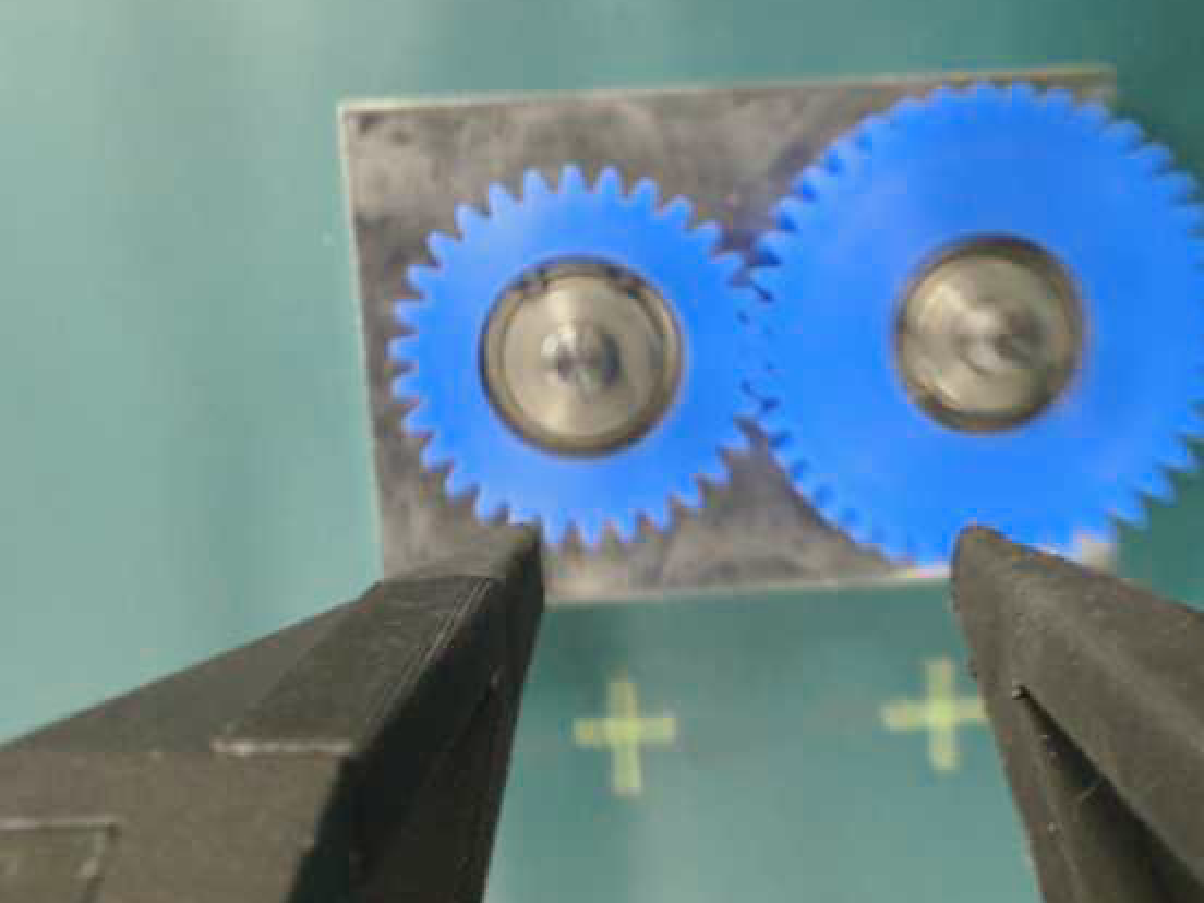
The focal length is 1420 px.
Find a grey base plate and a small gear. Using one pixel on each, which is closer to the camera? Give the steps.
Grey base plate: at (395, 162), depth ≈ 27.0 cm
Small gear: at (579, 356), depth ≈ 22.5 cm
Depths: 22.5 < 27.0
Closer: small gear
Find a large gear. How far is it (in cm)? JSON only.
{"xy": [984, 336], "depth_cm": 23.3}
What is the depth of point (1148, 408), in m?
0.246
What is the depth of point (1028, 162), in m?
0.237
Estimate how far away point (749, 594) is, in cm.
31.2
